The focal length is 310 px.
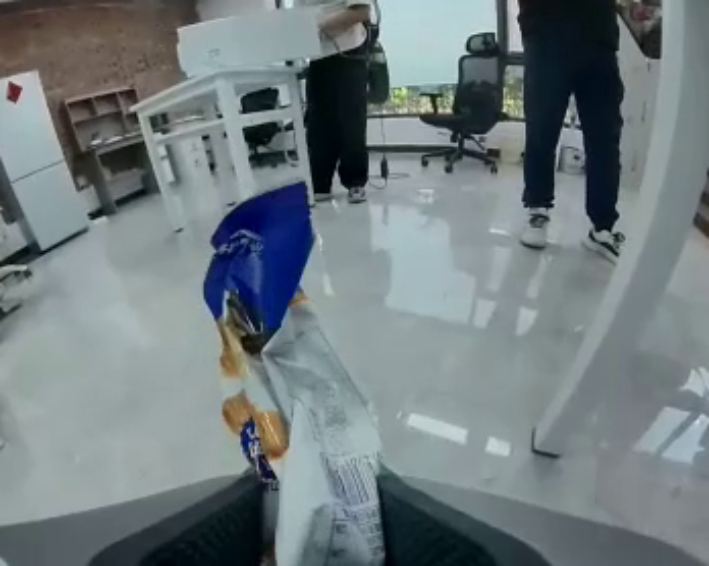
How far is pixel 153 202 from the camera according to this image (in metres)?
2.712

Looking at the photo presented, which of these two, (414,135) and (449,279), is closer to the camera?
(449,279)

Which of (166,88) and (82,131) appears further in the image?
(166,88)

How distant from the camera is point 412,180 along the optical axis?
2.297 m

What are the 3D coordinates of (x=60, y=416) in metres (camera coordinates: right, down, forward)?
(-0.782, 0.337, 0.556)

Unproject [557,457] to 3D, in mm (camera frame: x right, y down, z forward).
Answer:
(382, 305, 466)

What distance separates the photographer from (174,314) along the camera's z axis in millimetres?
939

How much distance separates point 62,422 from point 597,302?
63.13 inches

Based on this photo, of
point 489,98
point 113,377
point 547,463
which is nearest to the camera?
point 547,463

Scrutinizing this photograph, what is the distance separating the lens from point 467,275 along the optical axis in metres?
1.041

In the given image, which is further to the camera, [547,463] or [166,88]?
[166,88]

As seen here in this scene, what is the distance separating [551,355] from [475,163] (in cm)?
257.1

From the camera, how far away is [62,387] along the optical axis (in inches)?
25.33

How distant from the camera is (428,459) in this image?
49.0cm

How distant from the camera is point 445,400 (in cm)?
60.3

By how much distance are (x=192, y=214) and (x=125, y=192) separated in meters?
1.710

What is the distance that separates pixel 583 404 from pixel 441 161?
2.891 m

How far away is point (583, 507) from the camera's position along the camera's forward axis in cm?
37.5

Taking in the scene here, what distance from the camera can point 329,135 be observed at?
1.775 m

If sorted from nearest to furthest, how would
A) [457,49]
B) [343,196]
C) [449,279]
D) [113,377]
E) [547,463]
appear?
[547,463]
[113,377]
[449,279]
[343,196]
[457,49]

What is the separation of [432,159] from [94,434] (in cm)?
326.1

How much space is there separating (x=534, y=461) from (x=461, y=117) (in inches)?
104.74

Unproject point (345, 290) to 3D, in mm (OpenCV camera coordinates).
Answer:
(-29, 23, 1003)
